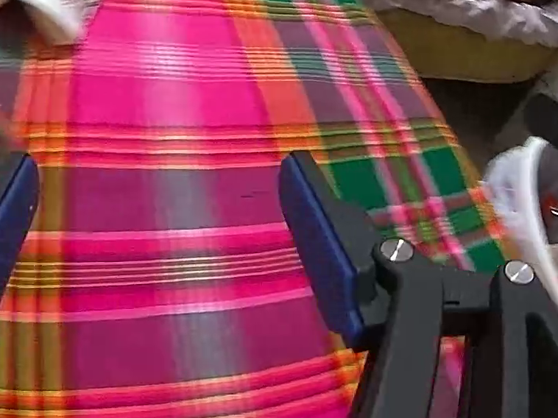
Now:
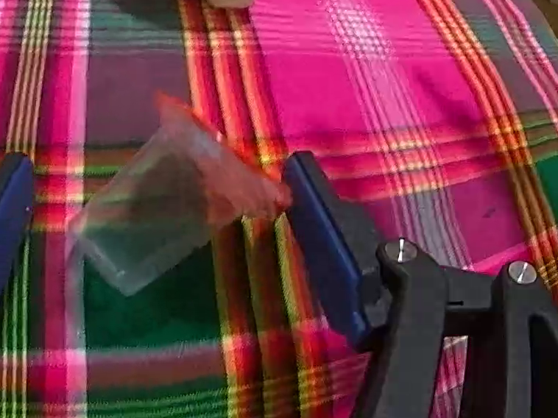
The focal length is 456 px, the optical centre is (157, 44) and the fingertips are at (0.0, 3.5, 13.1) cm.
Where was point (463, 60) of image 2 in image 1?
[264, 82]
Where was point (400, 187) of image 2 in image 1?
[159, 163]
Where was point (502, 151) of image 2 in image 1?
[285, 150]
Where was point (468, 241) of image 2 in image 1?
[225, 211]
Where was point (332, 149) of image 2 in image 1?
[111, 133]
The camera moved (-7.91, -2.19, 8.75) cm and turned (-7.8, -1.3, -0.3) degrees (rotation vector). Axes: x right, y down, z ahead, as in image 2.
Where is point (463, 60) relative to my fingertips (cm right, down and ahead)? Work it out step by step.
Match in image 1: (264, 82)
Lens distortion: too large to triangulate
Depth by eye ≈ 19.1 cm
Right of the camera ≈ 15.4 cm
Down from the camera ≈ 0.8 cm
Offset = (right, down, depth) - fingertips = (15.4, 0.8, 19.1) - (0.0, 3.5, 13.1) = (15.4, -2.7, 6.0) cm
Would the fingertips close on that exact spot? no
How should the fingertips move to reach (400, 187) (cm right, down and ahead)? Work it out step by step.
Match in image 1: (159, 163)
Lens distortion: too large to triangulate
Depth by eye ≈ 13.9 cm
Right of the camera ≈ 8.6 cm
Down from the camera ≈ 5.0 cm
Offset = (right, down, depth) - fingertips = (8.6, 5.0, 13.9) - (0.0, 3.5, 13.1) = (8.6, 1.5, 0.8) cm
Would the fingertips close on that exact spot? no
